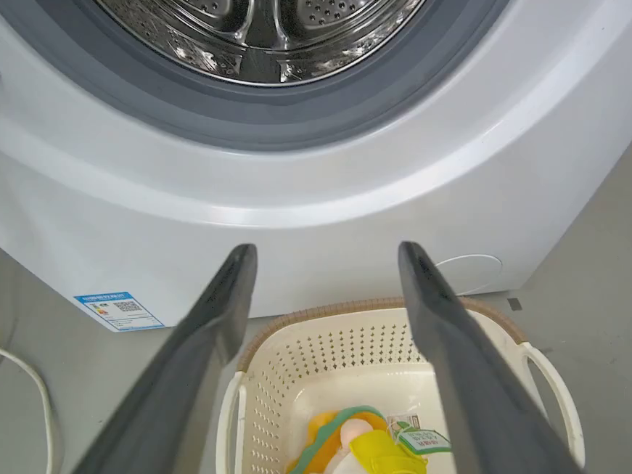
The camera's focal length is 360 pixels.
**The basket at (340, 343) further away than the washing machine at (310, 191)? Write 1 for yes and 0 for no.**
1

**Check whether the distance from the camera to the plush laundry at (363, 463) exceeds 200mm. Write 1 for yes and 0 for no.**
1

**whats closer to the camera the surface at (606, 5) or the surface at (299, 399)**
The surface at (606, 5).

